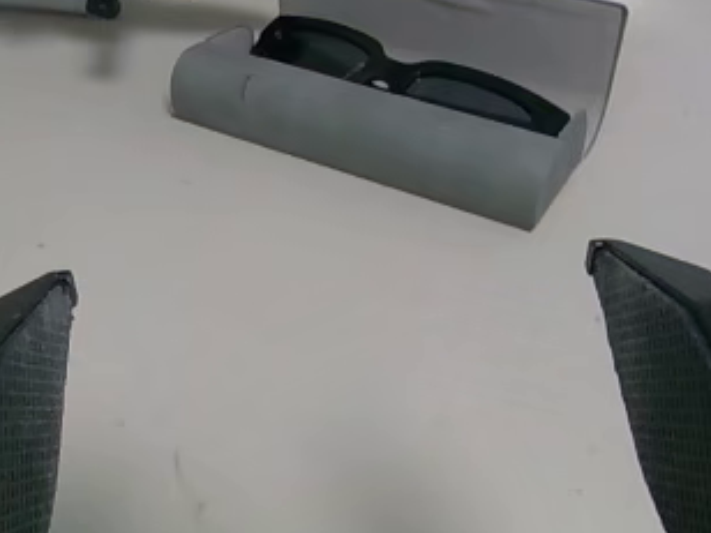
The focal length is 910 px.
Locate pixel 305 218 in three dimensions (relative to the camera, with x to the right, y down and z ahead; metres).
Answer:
(-0.018, -0.017, 0.317)

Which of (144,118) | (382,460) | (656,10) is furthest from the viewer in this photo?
(656,10)

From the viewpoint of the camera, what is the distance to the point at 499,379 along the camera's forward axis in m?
0.259

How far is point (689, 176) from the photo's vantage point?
1.171 feet

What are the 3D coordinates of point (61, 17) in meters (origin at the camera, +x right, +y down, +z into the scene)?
(-0.151, -0.128, 0.448)

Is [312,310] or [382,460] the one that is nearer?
[382,460]

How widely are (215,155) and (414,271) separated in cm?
9.8

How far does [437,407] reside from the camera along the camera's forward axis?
0.818 feet

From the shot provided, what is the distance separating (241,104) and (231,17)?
0.131m

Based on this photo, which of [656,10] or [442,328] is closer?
[442,328]

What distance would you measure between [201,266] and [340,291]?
0.150ft

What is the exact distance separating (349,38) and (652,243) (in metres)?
0.139

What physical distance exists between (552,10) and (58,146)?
198 mm

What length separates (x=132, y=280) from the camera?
0.283 metres

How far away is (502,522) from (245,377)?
0.257 feet

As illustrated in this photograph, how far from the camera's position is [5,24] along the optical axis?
43.7 cm

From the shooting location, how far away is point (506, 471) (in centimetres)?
23.3

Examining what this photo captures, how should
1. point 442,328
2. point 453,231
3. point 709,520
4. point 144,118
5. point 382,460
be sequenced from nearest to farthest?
point 709,520 → point 382,460 → point 442,328 → point 453,231 → point 144,118

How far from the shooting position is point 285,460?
230 mm

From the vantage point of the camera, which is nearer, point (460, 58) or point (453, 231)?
point (453, 231)

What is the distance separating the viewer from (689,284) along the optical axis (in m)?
0.112

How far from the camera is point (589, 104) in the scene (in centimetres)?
37.0

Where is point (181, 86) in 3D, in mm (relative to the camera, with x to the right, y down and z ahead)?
(-70, -72, 356)
